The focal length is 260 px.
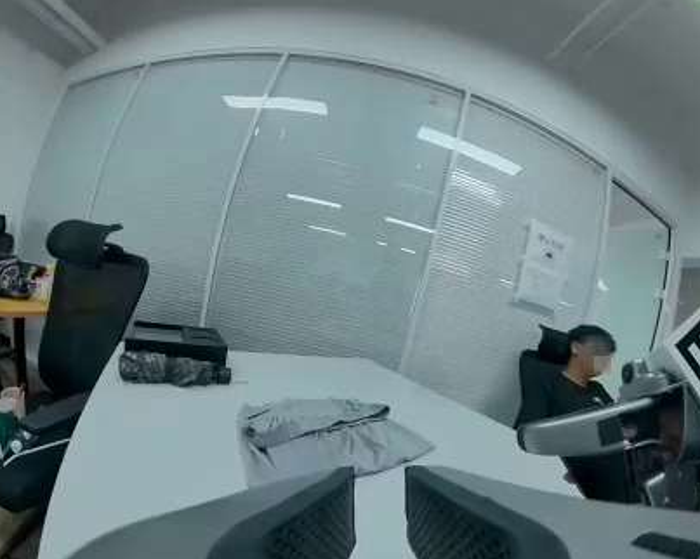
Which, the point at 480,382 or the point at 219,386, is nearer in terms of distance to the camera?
the point at 219,386

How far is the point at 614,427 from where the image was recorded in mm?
105

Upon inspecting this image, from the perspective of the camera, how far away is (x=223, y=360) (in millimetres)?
615

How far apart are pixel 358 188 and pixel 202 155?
900 mm

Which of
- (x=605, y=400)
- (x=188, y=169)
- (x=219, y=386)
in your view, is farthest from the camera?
(x=188, y=169)

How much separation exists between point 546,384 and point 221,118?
216.5 centimetres

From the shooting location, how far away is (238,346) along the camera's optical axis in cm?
129.9

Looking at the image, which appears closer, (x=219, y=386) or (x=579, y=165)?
(x=219, y=386)

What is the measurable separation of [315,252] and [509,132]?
1322 millimetres

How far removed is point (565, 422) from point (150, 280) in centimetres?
176.4

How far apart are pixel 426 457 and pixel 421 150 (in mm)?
1415

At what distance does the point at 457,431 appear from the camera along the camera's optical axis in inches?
21.83

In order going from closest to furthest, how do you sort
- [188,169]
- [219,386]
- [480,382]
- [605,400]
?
[219,386]
[605,400]
[480,382]
[188,169]

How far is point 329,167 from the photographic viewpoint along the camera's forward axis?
4.449ft

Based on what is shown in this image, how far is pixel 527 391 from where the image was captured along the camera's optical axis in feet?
3.082

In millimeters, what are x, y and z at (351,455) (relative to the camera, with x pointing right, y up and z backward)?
(-2, -290, -370)

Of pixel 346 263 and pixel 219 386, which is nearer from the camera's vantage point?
pixel 219 386

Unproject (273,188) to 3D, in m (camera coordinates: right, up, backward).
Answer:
(-0.391, 0.477, -1.358)

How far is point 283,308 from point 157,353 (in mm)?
806

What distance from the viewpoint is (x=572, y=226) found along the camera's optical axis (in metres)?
1.296

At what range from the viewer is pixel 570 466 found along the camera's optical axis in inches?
5.09

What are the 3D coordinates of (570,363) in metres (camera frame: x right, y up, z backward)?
(1.001, -0.335, -0.909)

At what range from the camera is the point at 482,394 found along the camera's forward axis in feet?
4.047
